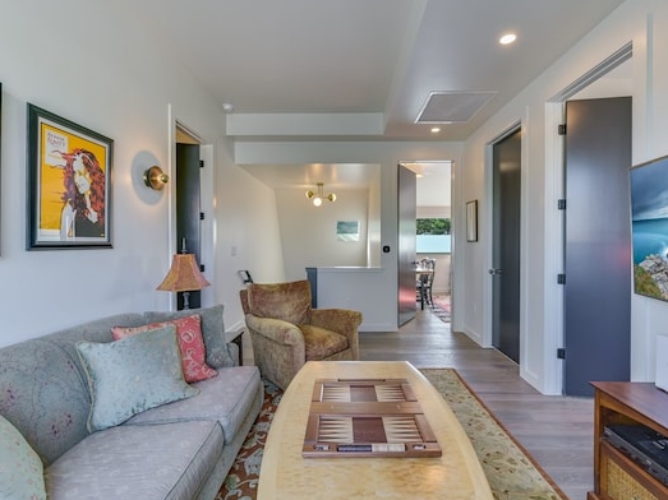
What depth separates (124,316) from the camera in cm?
217

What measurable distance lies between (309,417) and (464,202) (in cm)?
390

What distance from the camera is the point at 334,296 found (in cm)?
492

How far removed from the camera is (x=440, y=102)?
328 centimetres

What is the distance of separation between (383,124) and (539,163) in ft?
6.16

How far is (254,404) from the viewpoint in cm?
232

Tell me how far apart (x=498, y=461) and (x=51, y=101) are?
3.05m

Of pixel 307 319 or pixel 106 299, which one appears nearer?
pixel 106 299

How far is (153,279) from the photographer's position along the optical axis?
8.98 ft

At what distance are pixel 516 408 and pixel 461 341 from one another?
1.78 meters

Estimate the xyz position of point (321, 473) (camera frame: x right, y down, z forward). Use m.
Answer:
(-0.04, 0.74, 1.19)

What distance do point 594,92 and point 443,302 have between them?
5223 millimetres

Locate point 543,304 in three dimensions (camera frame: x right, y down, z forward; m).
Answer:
(1.70, 0.44, 2.82)

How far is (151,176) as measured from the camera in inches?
106

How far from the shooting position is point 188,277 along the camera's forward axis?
252 cm

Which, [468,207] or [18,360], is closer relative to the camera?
[18,360]

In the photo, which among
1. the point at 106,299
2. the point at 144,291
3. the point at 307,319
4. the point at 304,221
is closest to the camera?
the point at 106,299

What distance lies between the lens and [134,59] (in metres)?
2.48

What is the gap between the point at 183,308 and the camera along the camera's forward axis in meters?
3.07

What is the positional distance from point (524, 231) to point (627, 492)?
2.12 m

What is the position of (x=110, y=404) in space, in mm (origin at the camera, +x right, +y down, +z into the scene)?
(-993, 690, 1623)

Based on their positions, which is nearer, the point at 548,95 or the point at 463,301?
the point at 548,95

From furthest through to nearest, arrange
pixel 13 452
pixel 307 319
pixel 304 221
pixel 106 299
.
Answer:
pixel 304 221, pixel 307 319, pixel 106 299, pixel 13 452
